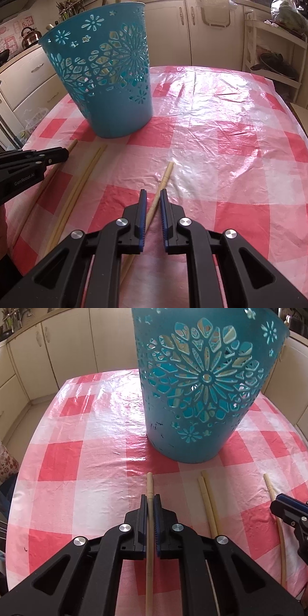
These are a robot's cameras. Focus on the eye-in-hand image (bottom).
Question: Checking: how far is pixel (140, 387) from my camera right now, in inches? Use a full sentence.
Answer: Relative to the camera, pixel (140, 387) sits at a depth of 9.6 in.

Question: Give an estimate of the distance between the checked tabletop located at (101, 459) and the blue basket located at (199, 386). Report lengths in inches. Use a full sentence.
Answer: The real-world distance between the checked tabletop located at (101, 459) and the blue basket located at (199, 386) is approximately 4.8 in.

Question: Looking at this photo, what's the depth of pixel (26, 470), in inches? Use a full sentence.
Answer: Pixel (26, 470) sits 5.2 in from the camera.

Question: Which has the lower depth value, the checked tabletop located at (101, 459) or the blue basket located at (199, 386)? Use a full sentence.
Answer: Of the checked tabletop located at (101, 459) and the blue basket located at (199, 386), the lower depth value goes to the blue basket.

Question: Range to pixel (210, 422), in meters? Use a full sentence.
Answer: From where the picture was taken, pixel (210, 422) is about 0.103 m away.

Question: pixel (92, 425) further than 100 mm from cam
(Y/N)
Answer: Y

